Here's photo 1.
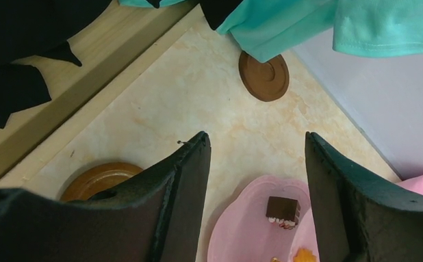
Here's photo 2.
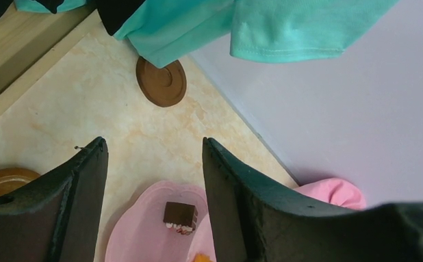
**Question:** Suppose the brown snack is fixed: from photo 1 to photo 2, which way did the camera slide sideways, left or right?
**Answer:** Right

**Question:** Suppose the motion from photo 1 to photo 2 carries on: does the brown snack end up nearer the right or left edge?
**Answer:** Left

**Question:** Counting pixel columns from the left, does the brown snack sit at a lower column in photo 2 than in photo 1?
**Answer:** Yes

